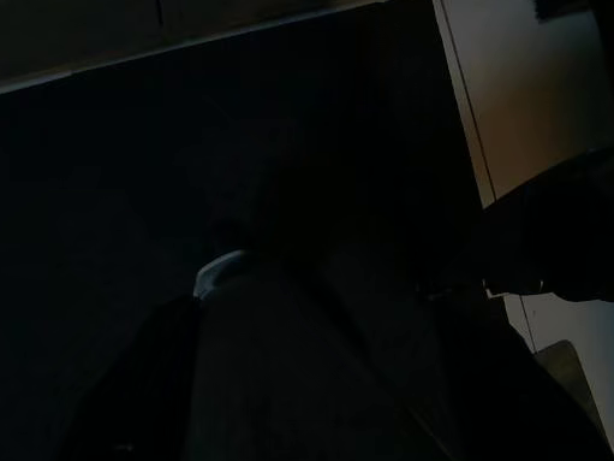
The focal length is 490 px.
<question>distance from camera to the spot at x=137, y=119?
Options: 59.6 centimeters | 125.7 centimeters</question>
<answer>59.6 centimeters</answer>
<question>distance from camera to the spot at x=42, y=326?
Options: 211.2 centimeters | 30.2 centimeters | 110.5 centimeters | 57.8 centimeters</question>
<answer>57.8 centimeters</answer>
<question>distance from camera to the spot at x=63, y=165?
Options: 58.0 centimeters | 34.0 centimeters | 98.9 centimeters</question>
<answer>58.0 centimeters</answer>
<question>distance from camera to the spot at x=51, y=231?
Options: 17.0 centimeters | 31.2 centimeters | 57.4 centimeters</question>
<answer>57.4 centimeters</answer>
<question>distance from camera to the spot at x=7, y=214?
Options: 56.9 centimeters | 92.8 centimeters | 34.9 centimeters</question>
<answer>56.9 centimeters</answer>
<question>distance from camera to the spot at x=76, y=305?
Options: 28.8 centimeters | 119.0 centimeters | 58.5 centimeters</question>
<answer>58.5 centimeters</answer>
